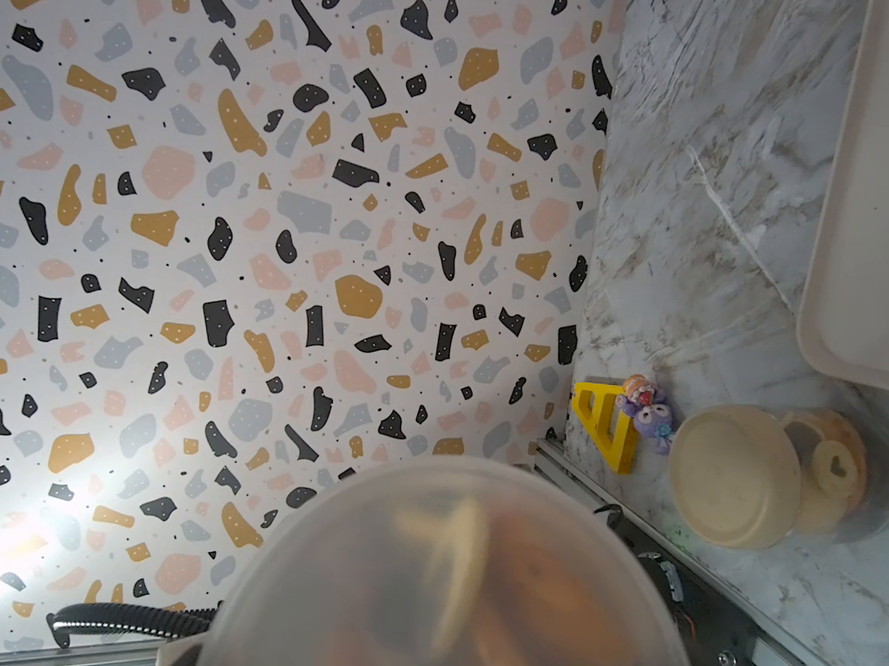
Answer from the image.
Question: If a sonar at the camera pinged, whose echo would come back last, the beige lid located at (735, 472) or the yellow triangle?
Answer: the yellow triangle

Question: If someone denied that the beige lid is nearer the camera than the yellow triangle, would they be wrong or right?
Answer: wrong

